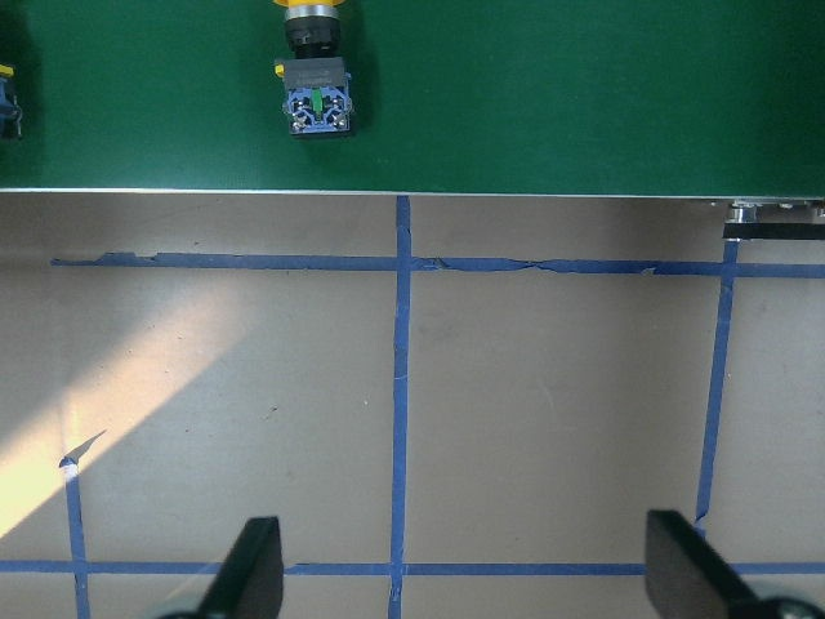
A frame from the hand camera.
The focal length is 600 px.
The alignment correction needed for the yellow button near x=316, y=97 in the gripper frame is 0.064 m to the left and 0.151 m up.
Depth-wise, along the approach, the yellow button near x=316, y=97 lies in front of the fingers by 0.172 m.
